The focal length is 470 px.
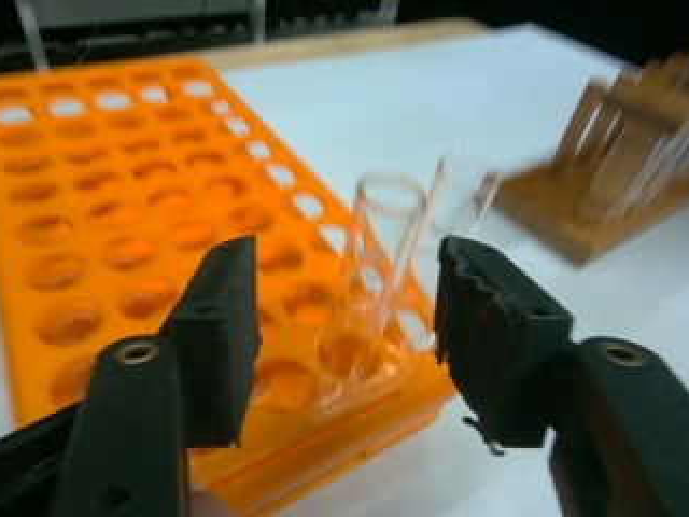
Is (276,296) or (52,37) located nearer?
(276,296)

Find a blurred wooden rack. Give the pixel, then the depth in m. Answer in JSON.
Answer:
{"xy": [625, 171], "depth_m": 0.238}

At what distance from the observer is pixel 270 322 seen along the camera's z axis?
143 mm

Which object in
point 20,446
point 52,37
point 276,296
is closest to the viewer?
point 20,446

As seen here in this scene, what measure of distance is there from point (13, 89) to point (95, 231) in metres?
0.13

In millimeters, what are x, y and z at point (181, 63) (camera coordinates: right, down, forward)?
(-95, -114, 266)

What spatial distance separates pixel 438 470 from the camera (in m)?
0.17

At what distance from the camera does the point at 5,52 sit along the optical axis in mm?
1698

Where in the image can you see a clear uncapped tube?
[375, 281]

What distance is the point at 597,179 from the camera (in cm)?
24.9

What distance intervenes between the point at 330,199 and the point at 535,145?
229mm

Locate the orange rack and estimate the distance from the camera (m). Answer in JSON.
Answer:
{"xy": [95, 203], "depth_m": 0.169}

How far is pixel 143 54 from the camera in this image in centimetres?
182.8

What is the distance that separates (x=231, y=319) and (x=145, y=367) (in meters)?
0.01

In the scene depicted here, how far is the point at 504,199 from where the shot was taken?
281mm

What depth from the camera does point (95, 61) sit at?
1720 mm

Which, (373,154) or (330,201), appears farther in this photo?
(373,154)

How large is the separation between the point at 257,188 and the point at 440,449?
122mm

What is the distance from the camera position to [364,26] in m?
2.41

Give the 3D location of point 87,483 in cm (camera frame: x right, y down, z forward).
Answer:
(-2.7, 2.3, 4.6)
